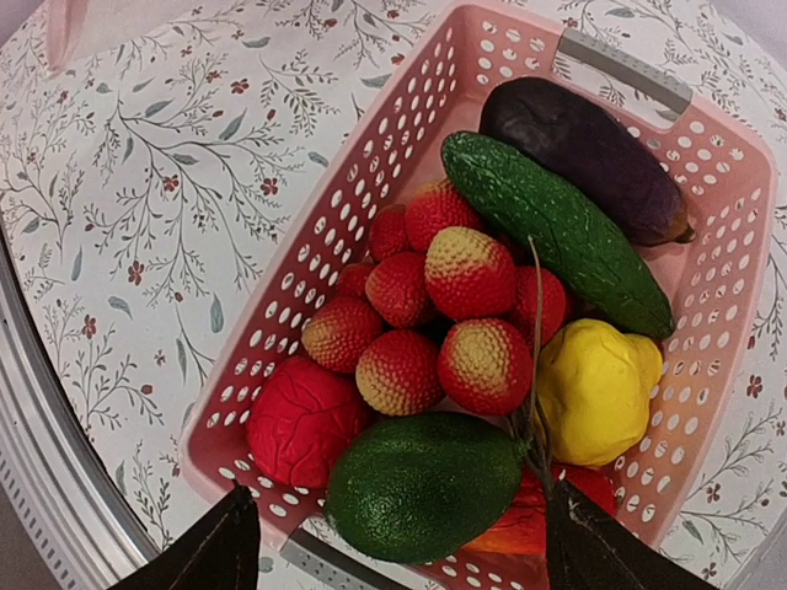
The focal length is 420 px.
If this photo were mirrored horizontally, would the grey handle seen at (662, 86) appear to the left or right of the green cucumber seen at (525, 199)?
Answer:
left
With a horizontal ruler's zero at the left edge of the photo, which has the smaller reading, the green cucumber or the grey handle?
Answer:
the green cucumber
